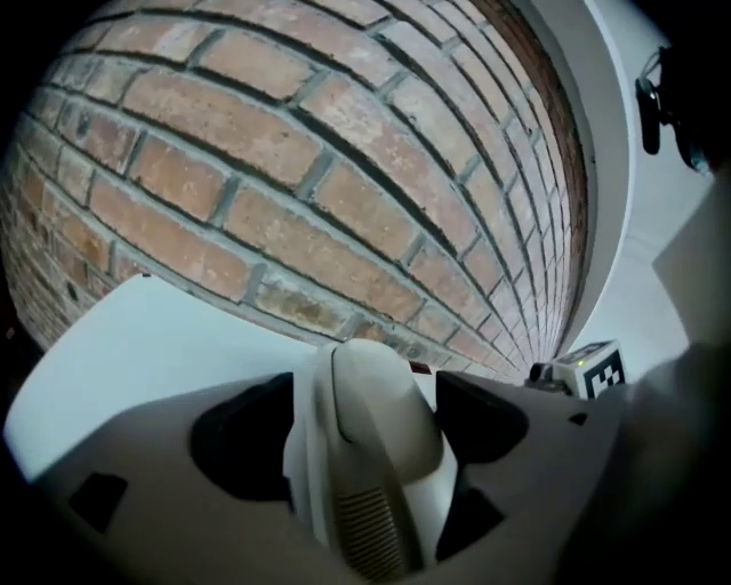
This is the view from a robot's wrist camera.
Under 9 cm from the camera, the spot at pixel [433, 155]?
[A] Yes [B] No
[B]
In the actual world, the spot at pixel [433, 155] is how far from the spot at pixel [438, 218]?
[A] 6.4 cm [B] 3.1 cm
[A]
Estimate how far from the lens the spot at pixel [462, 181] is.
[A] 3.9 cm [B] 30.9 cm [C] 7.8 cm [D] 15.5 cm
[D]
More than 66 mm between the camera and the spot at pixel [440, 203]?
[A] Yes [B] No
[A]
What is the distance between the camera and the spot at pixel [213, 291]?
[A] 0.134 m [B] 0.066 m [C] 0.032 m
[A]
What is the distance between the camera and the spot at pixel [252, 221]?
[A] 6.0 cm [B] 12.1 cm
[B]
